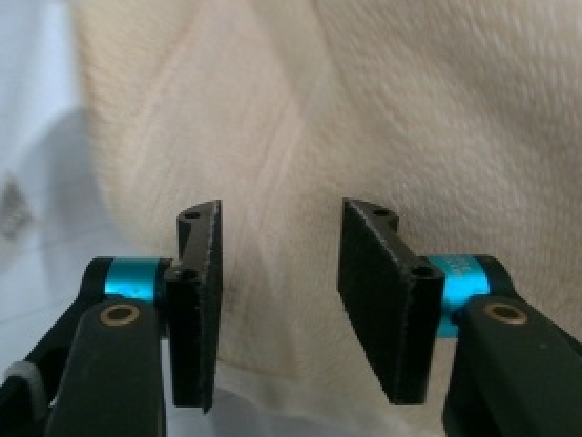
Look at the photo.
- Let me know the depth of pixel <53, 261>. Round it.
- about 13 centimetres
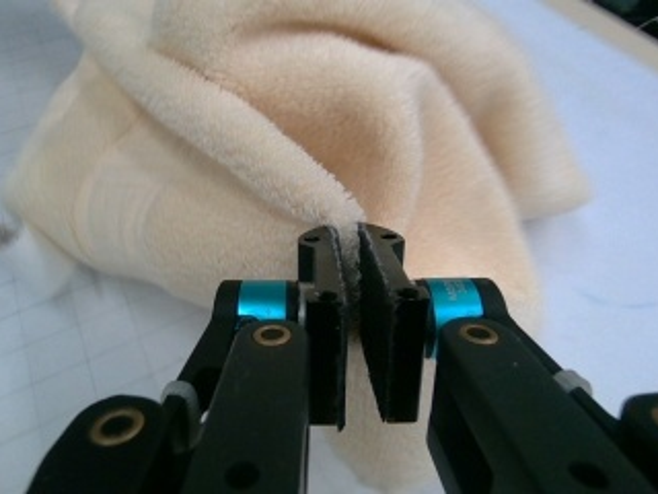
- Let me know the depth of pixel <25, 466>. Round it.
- about 17 centimetres
